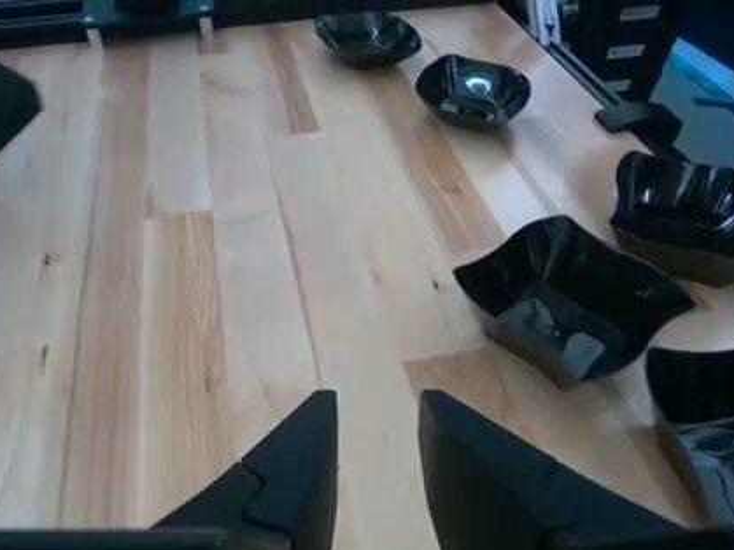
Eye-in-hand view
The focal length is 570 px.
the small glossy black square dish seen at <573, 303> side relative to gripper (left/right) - right
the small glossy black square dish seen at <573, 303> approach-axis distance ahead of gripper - 0.20m
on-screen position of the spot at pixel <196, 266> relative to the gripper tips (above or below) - above
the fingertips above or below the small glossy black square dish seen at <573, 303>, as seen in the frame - below
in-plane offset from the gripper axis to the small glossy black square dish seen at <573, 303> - 0.12m to the right, 0.04m down
